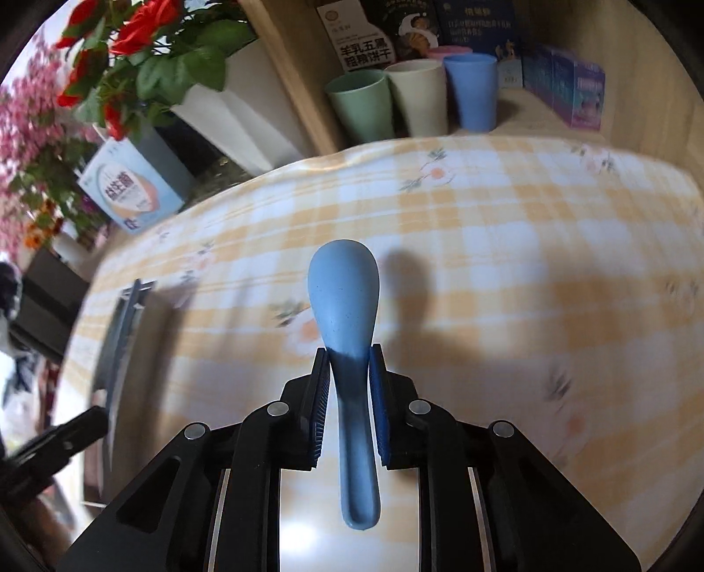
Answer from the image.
The tray at (119,335) or the blue spoon at (343,286), which one's closer?
1. the blue spoon
2. the tray
1
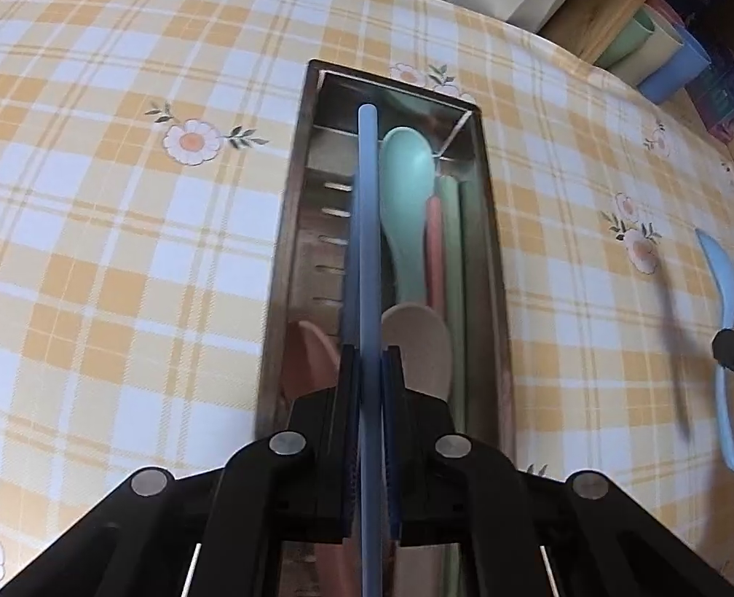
The spot at pixel (14,321) or the spot at pixel (210,14), which one's closer?
1. the spot at pixel (210,14)
2. the spot at pixel (14,321)
2
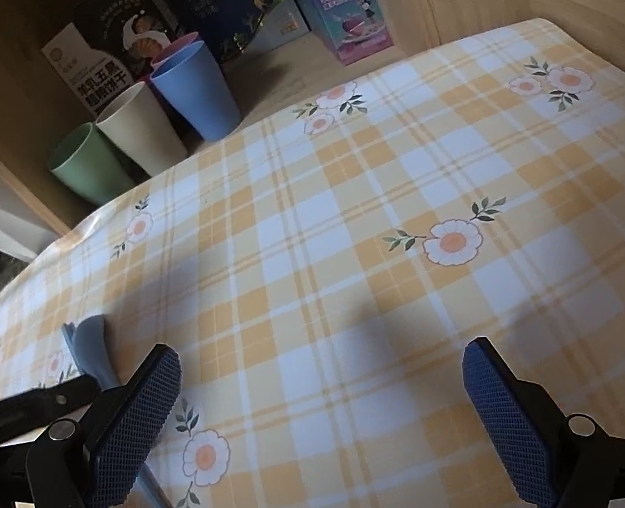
The spot at pixel (582,76) or the spot at pixel (47,195), which one's closer?
1. the spot at pixel (47,195)
2. the spot at pixel (582,76)
2
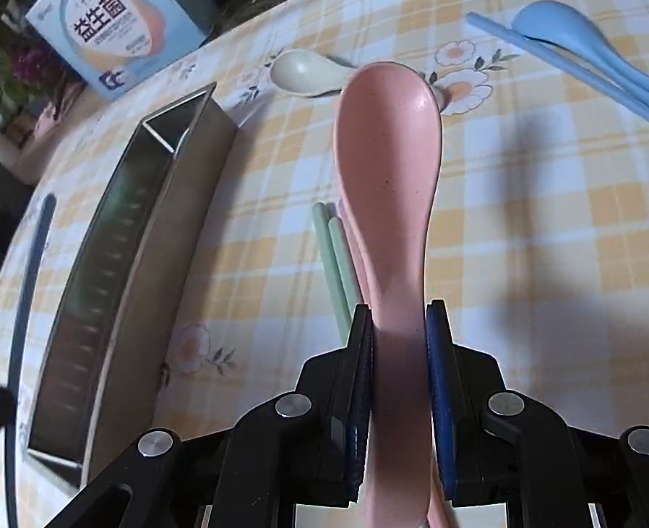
The blue spoon at (607,59) or the pink spoon at (387,159), which one's closer?
1. the pink spoon
2. the blue spoon
1
